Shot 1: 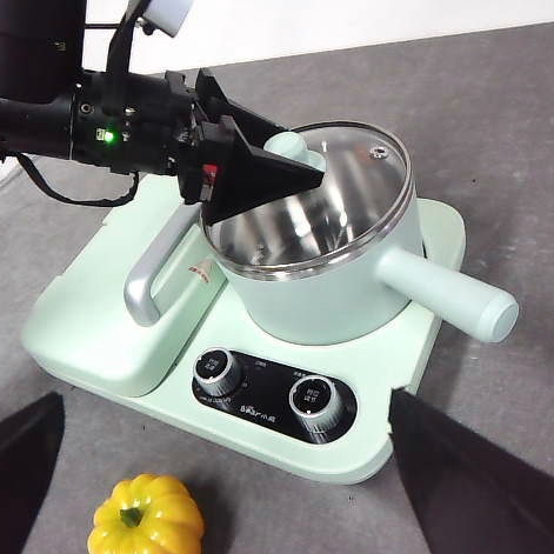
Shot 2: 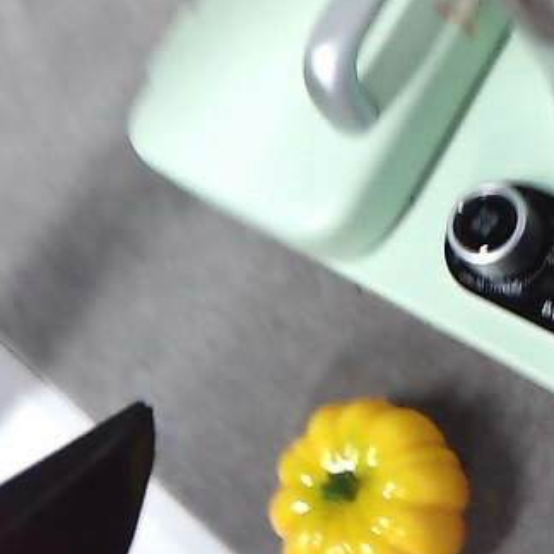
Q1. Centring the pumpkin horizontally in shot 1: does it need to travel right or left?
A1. Right.

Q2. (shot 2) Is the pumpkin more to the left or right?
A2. Right.

